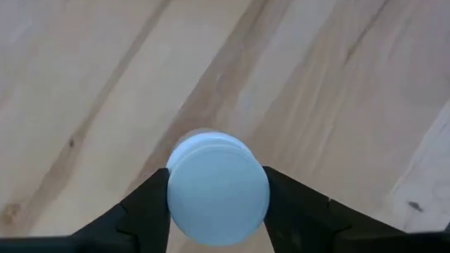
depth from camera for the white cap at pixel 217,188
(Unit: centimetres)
8.8
